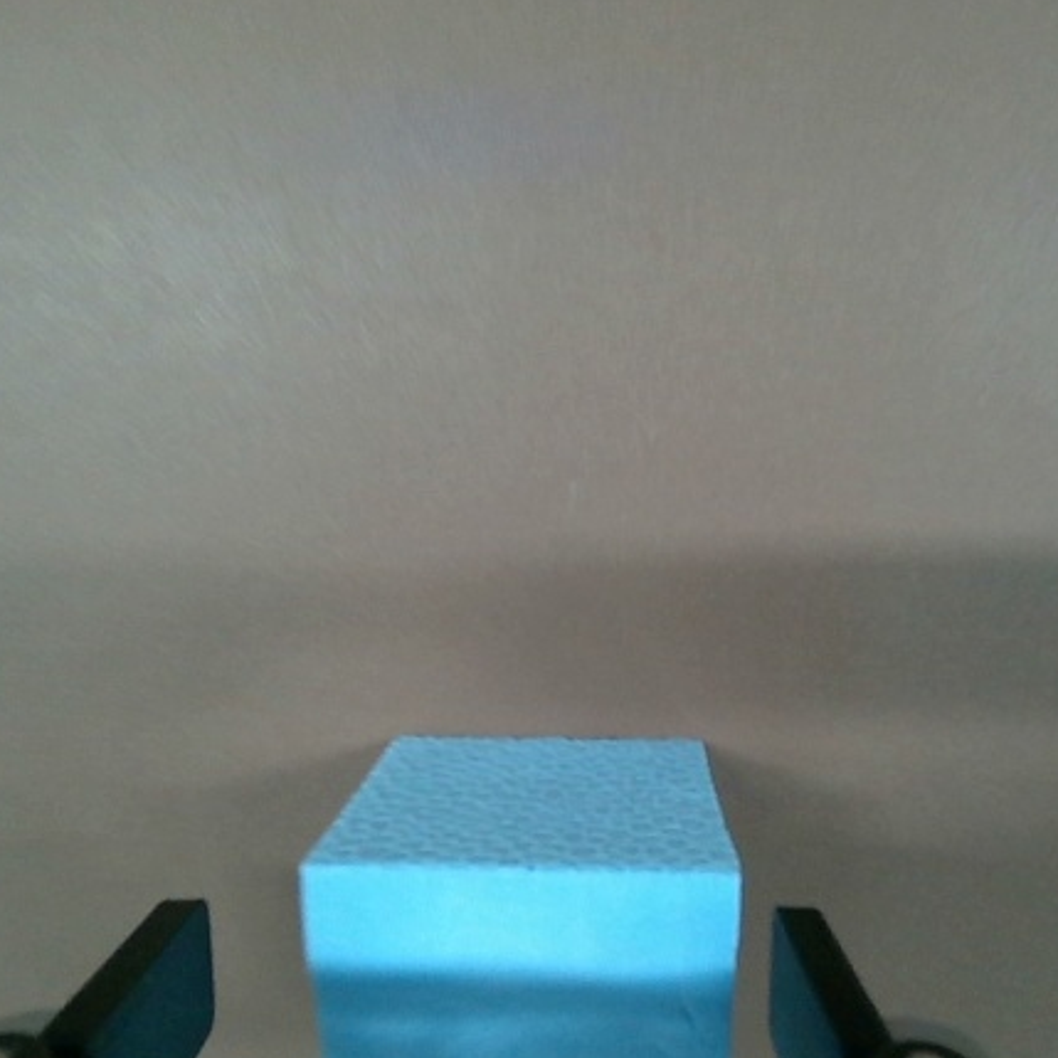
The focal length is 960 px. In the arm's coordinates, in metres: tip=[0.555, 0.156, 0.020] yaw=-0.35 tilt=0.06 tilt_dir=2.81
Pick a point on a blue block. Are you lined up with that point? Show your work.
Blue block: pixel (516, 975)
Where the gripper would land: (500, 928)
Gap right in the picture ≈ 0.006 m
Gap up in the picture ≈ 0.010 m (as if seen from straight overhead; perspective puts the point's pixel below the landing spot)
Picture right, in the arm's axes = (cos(yaw), sin(yaw)) = (cos(-0.35), sin(-0.35)) = (0.939, -0.343)
Picture up, in the arm's axes = (-sin(yaw), cos(yaw)) = (0.343, 0.939)
Move = gap right × picture right + gap up × picture up = 0.006 × (0.939, -0.343) + 0.010 × (0.343, 0.939) = (0.009, 0.007) m
Goal = tip + move = (0.555, 0.156) + (0.009, 0.007) = (0.564, 0.163) m
Distance to move = √(0.009² + 0.007²) = 0.011 m
Lined up (within 0.02 m)? 0.011 < 0.02, so yes
